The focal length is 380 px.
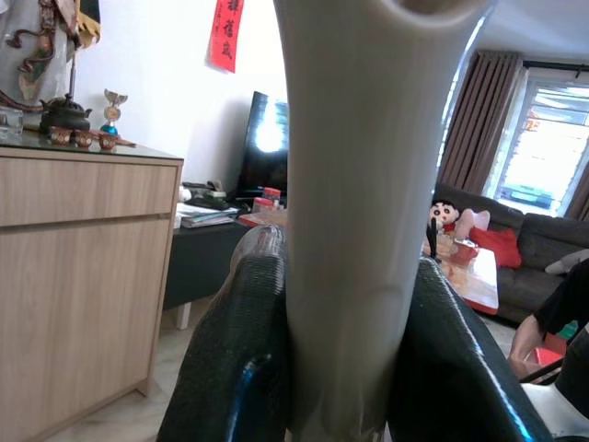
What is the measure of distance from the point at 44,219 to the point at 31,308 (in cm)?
23.4

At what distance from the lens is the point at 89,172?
0.926m

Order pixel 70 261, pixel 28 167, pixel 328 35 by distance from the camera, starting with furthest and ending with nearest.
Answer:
pixel 70 261
pixel 28 167
pixel 328 35

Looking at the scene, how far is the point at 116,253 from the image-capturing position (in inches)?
41.52

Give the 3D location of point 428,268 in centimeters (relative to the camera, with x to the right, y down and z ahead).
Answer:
(2.5, 0.9, 7.2)

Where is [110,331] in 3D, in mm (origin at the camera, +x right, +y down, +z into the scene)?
(-574, 329, 1119)

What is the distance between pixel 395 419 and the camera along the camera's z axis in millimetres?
65

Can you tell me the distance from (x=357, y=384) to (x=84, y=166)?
1.024 meters

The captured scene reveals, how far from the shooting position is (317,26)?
0.188ft

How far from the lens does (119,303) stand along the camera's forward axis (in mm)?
1110

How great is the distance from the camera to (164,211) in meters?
1.164

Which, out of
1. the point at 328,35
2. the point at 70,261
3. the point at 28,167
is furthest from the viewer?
the point at 70,261

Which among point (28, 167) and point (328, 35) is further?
point (28, 167)

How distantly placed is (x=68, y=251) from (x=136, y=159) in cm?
30.1

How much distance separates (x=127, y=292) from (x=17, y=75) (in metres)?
0.684

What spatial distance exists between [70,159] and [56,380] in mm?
622

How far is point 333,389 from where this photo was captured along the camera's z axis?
6.3cm

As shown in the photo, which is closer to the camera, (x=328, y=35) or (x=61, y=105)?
(x=328, y=35)

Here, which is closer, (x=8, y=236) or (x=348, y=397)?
(x=348, y=397)

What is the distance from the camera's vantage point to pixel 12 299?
2.884 ft

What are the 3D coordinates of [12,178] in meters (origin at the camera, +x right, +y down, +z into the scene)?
(-0.632, -0.103, 0.804)

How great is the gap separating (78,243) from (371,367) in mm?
1069

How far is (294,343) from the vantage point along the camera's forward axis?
6.3 cm
